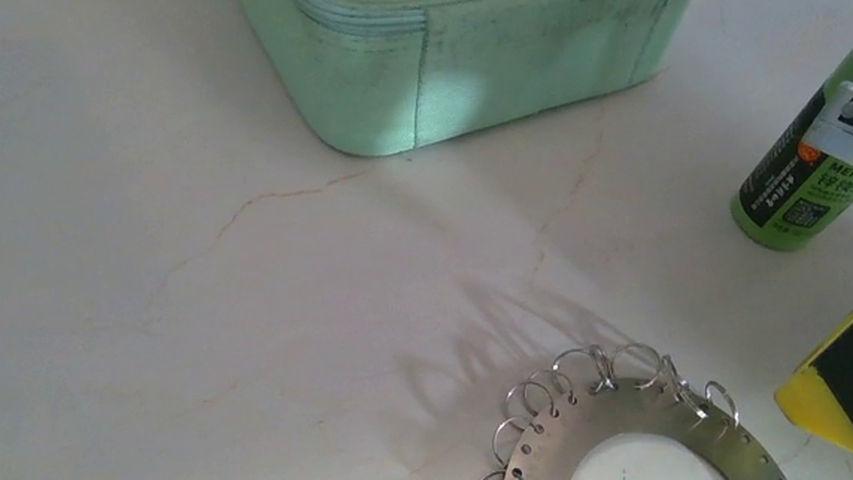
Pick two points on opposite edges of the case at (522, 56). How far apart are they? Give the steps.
Physical size ≈ 24.2 cm
Edge pixels: (272, 56), (661, 56)
Size in pixels = 661 - 272 = 389 px
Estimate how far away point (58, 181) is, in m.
0.30
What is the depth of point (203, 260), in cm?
29.0
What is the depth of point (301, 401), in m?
0.26
